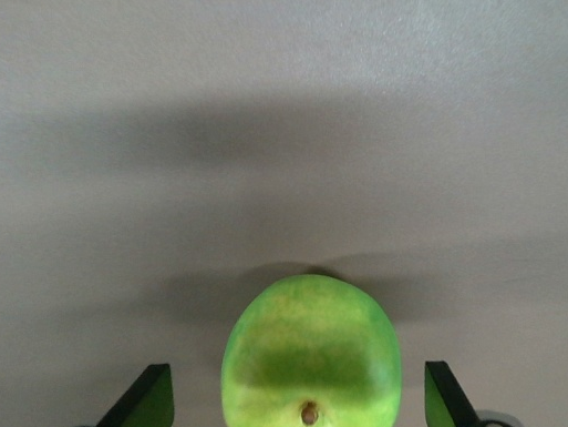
> State the gripper-frame displacement from the fingertips to the green apple at (x=310, y=370). Report lengths in cm.
0.4 cm to the right, 0.2 cm down and 0.4 cm forward.
